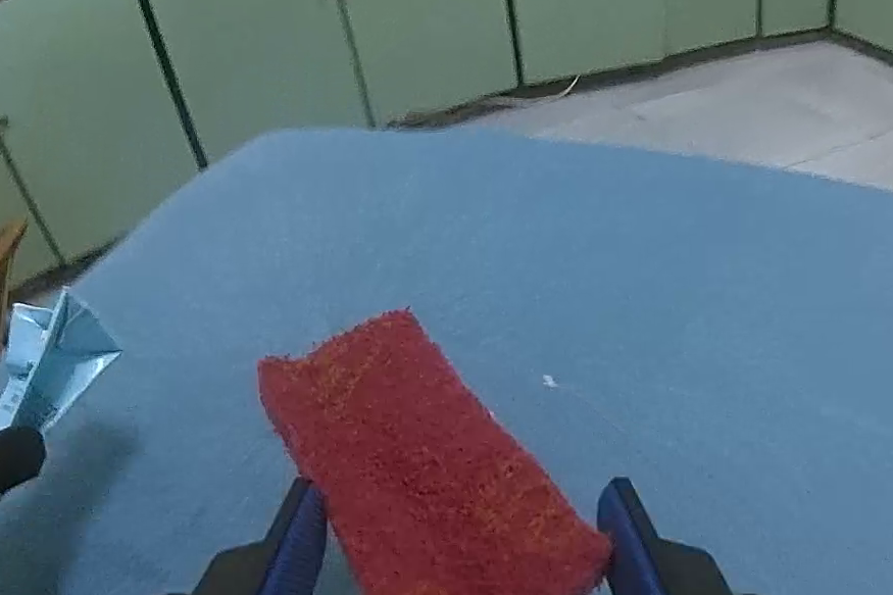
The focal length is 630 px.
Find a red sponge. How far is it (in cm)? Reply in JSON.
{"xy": [432, 490], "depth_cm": 12.2}
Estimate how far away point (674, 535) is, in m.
0.173
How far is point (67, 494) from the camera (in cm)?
21.9
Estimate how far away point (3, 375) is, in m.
0.290
